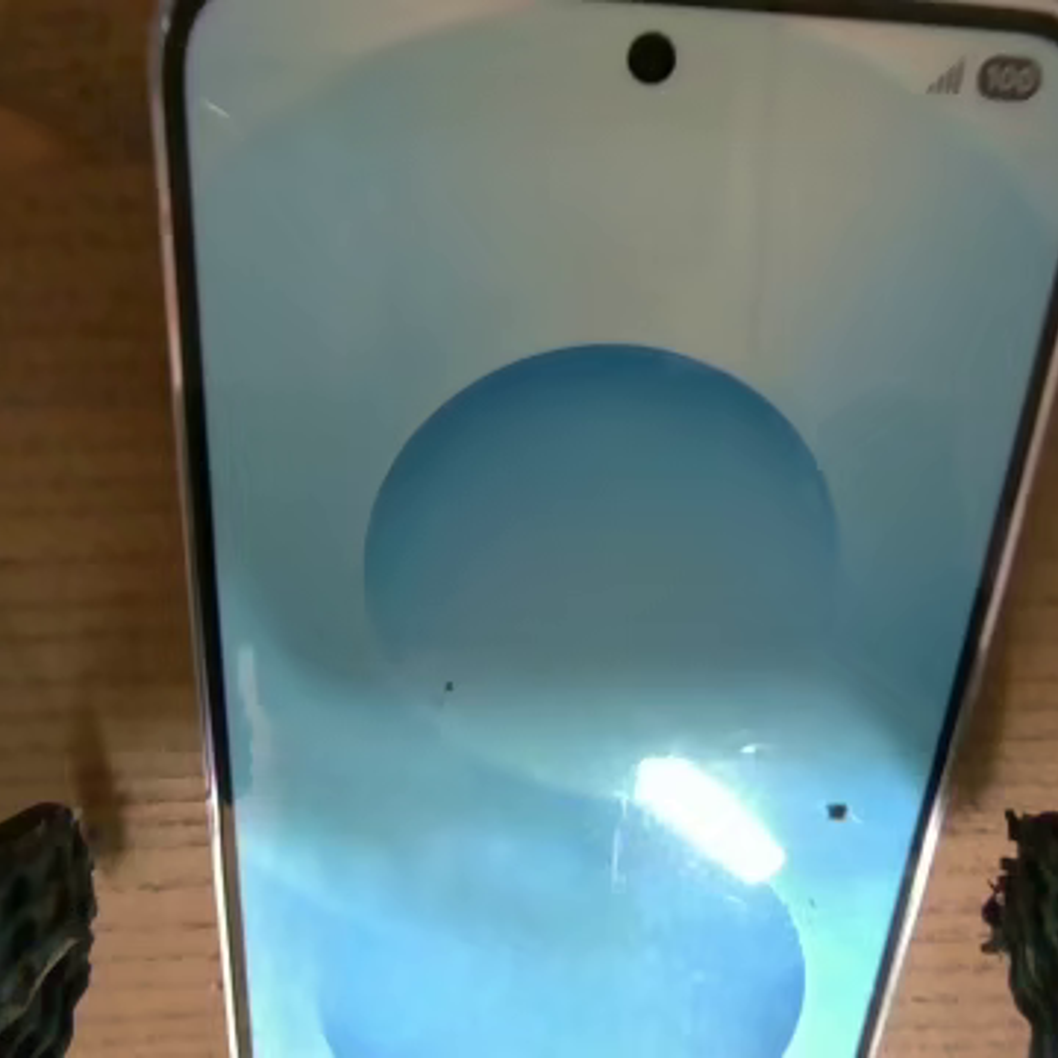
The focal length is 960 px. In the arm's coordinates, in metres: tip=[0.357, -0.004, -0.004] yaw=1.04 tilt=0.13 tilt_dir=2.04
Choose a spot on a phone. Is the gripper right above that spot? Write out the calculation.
Phone: at (630, 260)
Spot straight below the gripper: (533, 869)
Error right in the picture ~ 0.007 m
Error up in the picture ~ 0.059 m
Picture right, in the arm's axes = (cos(yaw), sin(yaw)) = (cos(1.04), sin(1.04)) = (0.506, 0.862)
Picture up, in the arm's axes = (-sin(yaw), cos(yaw)) = (-0.862, 0.506)
Move = error right * picture right + error up * picture up = 0.007 * (0.506, 0.862) + 0.059 * (-0.862, 0.506) = (-0.047, 0.036) m
New position = tip + move = (0.357, -0.004) + (-0.047, 0.036) = (0.310, 0.032) m
Distance to move = sqrt((-0.047)**2 + 0.036**2) = 0.059 m
Lined up (within 0.02 m)? 0.059 >= 0.02, so no
